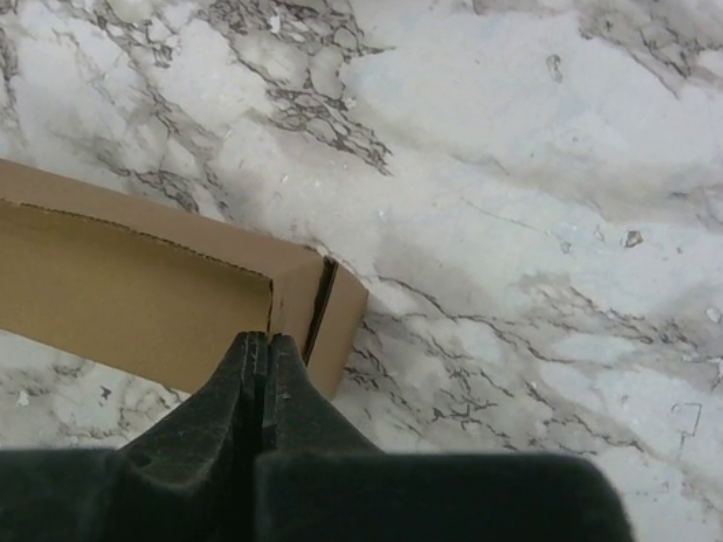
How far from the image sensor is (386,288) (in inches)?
10.34

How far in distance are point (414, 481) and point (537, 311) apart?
9.15 inches

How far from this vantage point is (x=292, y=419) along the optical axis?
0.09 meters

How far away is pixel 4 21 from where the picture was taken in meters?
0.30

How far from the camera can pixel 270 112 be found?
27.6 centimetres

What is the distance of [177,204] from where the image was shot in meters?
0.28

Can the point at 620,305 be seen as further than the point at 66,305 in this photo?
Yes

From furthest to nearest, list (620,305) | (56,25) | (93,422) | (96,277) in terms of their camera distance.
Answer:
(56,25)
(93,422)
(620,305)
(96,277)

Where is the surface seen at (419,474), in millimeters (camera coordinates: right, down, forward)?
(3, 11, 33)

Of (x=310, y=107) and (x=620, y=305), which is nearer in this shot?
(x=620, y=305)

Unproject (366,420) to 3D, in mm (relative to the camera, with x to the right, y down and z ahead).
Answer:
(1, 65, 259)

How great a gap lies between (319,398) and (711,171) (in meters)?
0.22

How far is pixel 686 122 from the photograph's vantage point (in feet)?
0.84

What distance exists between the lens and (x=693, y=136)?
0.25 meters

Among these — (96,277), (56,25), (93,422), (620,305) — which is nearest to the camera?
(96,277)

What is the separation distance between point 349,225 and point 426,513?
238 mm

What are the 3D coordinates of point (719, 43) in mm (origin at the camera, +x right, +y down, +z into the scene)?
(143, -92, 256)

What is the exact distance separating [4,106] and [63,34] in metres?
0.05

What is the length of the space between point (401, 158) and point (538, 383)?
0.11 meters

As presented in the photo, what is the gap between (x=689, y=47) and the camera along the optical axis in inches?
10.14

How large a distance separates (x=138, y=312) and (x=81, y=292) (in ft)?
0.07

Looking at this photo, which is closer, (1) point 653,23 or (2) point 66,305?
(2) point 66,305

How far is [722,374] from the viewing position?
24.5cm
